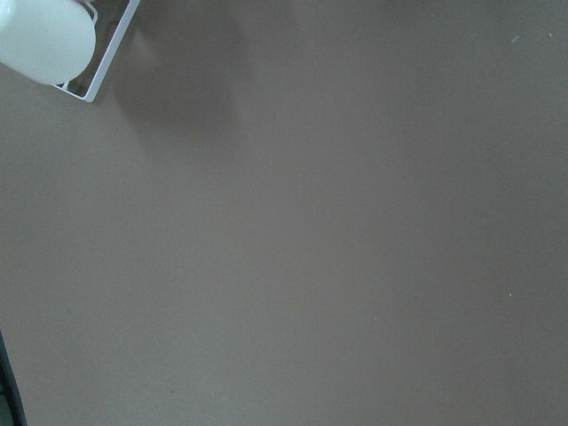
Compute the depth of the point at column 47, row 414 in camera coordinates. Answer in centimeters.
Approx. 43.2 cm.
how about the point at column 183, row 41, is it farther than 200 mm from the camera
Yes.
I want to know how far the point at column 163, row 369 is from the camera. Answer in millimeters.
Approx. 423 mm.
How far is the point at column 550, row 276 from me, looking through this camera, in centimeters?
Approx. 39.9 cm.
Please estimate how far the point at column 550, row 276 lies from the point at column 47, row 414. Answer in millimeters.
Approx. 530 mm.
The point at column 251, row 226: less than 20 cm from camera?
No.
